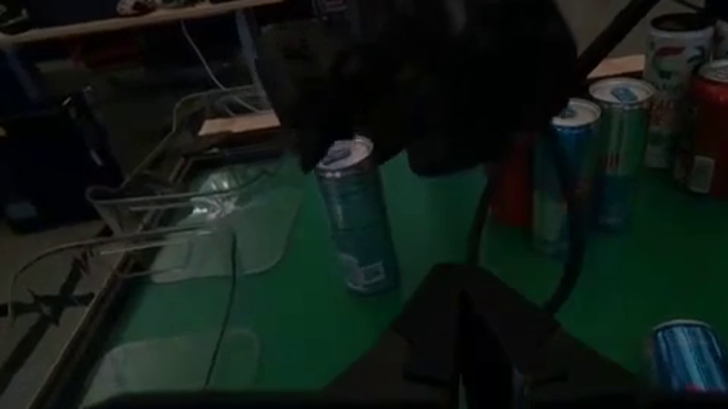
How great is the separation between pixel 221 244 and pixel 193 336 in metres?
0.128

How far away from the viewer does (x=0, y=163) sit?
2186 millimetres

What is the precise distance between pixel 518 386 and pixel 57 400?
446 mm

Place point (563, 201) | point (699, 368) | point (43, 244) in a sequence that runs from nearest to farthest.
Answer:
point (699, 368) < point (563, 201) < point (43, 244)

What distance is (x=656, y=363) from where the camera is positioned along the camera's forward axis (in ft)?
0.967

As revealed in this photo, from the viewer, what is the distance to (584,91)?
0.665 metres

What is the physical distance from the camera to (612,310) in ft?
1.258

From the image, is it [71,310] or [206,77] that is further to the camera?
[206,77]

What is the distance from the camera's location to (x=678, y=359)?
0.284 meters

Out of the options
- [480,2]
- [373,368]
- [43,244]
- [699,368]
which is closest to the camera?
[373,368]

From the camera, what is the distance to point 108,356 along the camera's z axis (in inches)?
17.49

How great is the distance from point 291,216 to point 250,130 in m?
0.233

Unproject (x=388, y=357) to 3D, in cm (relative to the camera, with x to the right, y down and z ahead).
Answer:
(0.3, 2.0, 6.5)

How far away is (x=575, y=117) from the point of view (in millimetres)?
382

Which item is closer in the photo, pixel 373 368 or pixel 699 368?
pixel 373 368

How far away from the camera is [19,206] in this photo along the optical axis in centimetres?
230.0

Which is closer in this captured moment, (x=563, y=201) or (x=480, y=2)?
(x=480, y=2)

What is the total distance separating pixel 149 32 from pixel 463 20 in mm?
2796

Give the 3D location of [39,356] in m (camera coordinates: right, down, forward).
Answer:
(-1.042, 0.489, 1.680)

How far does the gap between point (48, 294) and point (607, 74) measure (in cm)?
204.1

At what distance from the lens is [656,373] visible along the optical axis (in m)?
0.292

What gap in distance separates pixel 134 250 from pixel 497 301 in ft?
1.760

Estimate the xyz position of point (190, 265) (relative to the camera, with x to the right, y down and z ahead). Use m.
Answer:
(-0.178, 0.064, 0.530)
